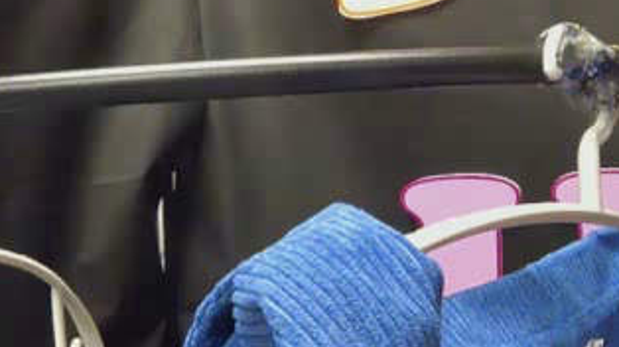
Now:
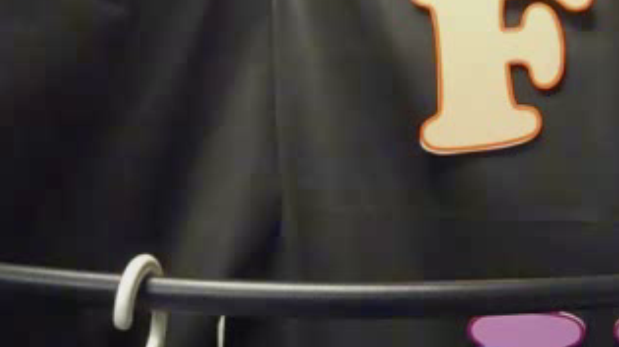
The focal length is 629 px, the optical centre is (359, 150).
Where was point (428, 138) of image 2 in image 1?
[346, 4]
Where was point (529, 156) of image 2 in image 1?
[449, 14]
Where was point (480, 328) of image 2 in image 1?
[414, 196]
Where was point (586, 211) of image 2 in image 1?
hidden
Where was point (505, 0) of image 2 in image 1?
out of view
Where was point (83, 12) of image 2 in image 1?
out of view
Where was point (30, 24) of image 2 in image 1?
out of view
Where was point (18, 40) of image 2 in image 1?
out of view
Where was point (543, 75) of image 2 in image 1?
out of view
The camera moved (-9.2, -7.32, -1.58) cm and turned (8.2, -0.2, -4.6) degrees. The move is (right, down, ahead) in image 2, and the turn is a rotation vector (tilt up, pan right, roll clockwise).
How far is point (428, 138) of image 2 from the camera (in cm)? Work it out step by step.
In image 1: (346, 4)
Lens distortion: too large to triangulate
Depth by eye ≈ 80.7 cm
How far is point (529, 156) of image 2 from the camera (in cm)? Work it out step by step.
In image 1: (449, 14)
Lens distortion: too large to triangulate
Depth by eye ≈ 75.8 cm
